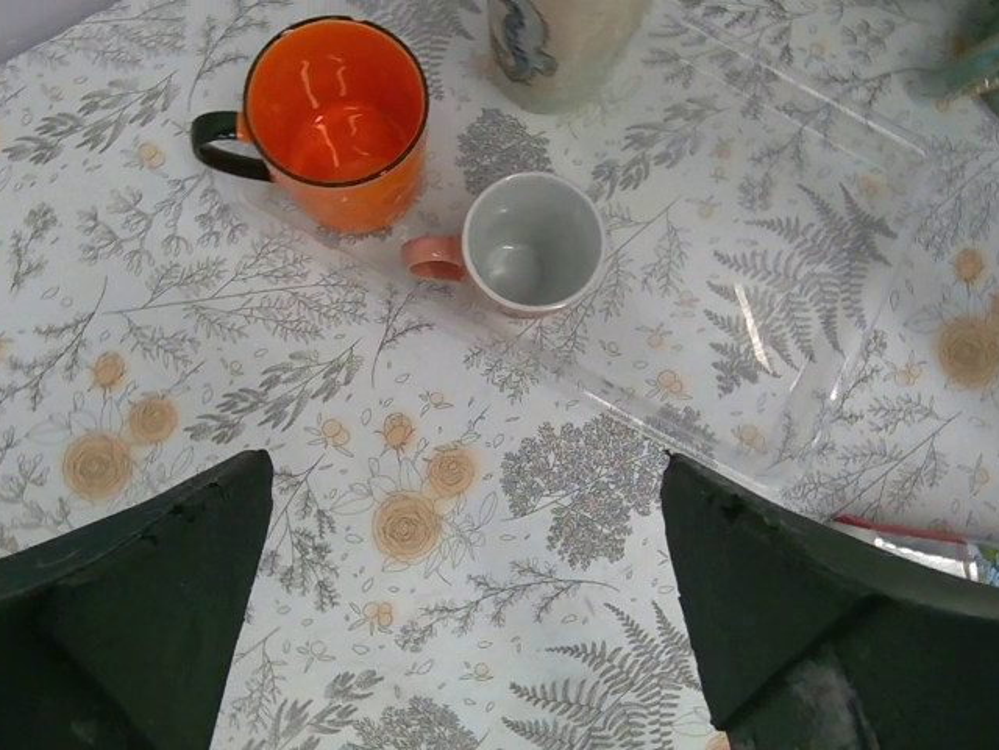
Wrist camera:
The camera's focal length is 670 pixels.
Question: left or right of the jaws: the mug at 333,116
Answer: left

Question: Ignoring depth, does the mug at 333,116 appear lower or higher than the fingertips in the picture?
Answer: higher

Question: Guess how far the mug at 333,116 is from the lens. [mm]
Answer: 394

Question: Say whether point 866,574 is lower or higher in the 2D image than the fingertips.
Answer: lower

